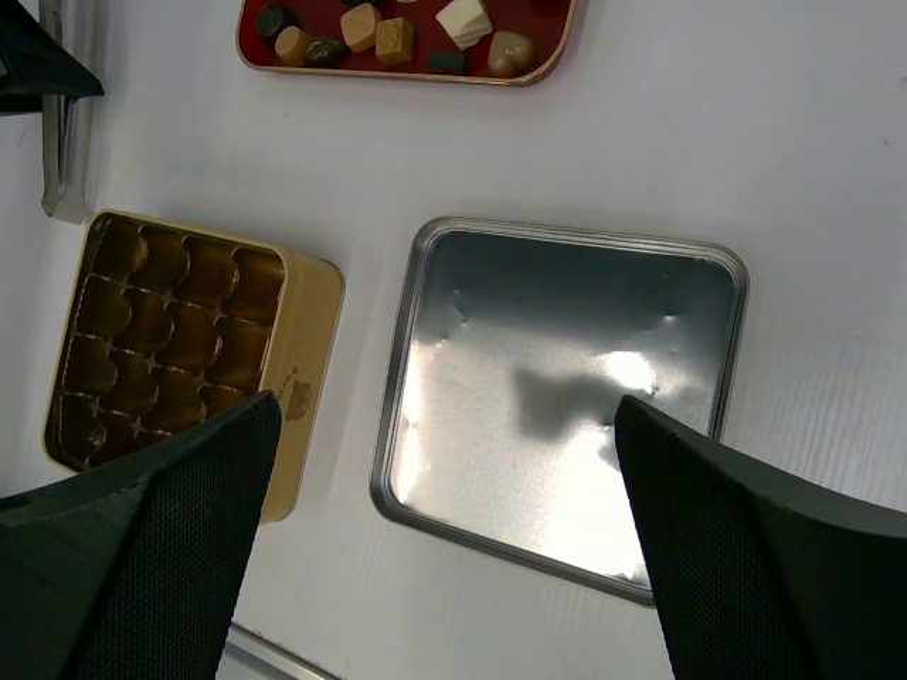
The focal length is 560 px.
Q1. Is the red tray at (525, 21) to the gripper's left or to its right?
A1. right

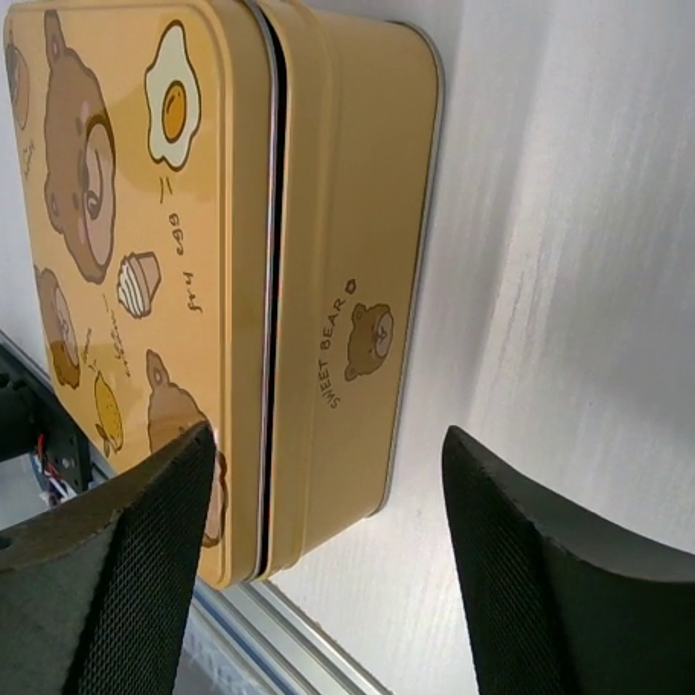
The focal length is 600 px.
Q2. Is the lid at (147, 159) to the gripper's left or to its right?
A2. left

